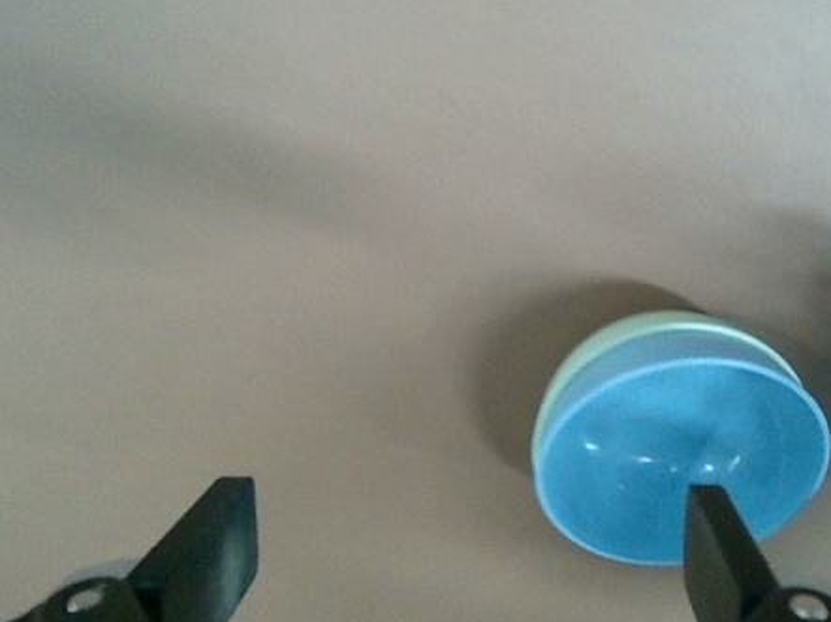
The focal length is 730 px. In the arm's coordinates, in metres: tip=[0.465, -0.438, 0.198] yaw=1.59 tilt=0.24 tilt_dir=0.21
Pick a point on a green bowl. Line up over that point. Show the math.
Green bowl: at (572, 373)
Where the gripper would land: (475, 239)
Gap right in the picture ≈ 0.042 m
Gap up in the picture ≈ -0.049 m
Picture right, in the arm's axes = (cos(yaw), sin(yaw)) = (cos(1.59), sin(1.59)) = (-0.019, 1.000)
Picture up, in the arm's axes = (-sin(yaw), cos(yaw)) = (-1.000, -0.019)
Move = gap right × picture right + gap up × picture up = 0.042 × (-0.019, 1.000) + (-0.049) × (-1.000, -0.019) = (0.048, 0.043) m
Goal = tip + move = (0.465, -0.438) + (0.048, 0.043) = (0.513, -0.395) m
Length of the move = √(0.048² + 0.043²) = 0.064 m
Lined up already (within 0.02 m)? 0.064 ≥ 0.02, so no
